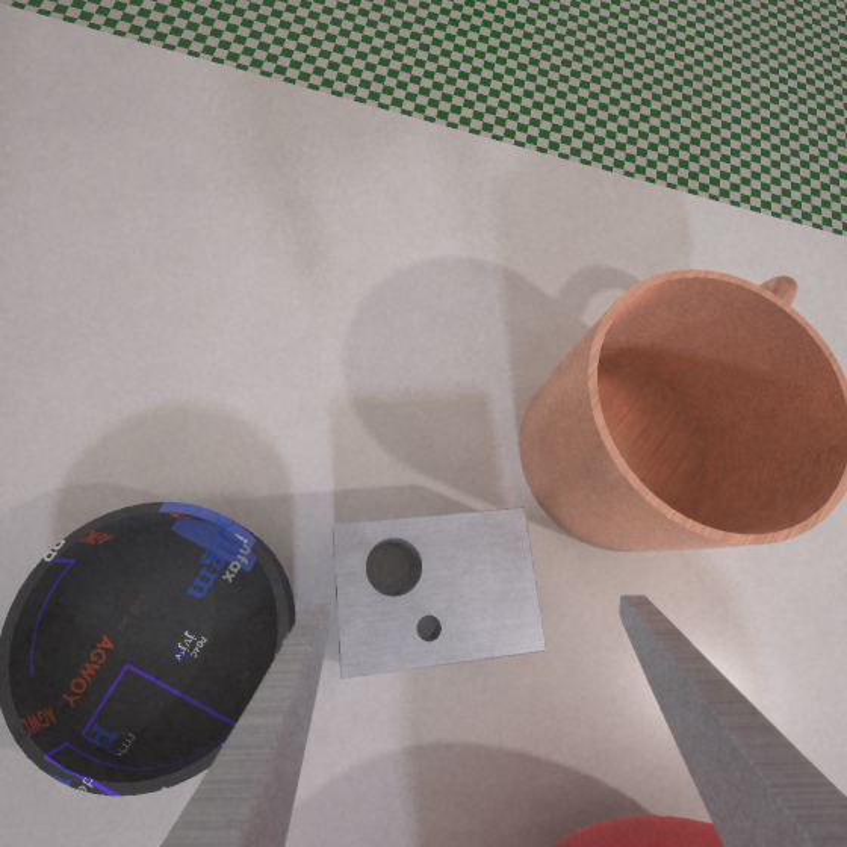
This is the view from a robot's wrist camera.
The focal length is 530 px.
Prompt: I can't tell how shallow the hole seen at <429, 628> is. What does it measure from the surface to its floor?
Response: about 1.4 cm

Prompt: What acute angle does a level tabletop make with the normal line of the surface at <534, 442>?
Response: about 2 degrees

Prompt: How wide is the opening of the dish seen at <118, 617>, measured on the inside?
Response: about 8.5 cm

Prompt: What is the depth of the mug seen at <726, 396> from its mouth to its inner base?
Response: about 7.4 cm

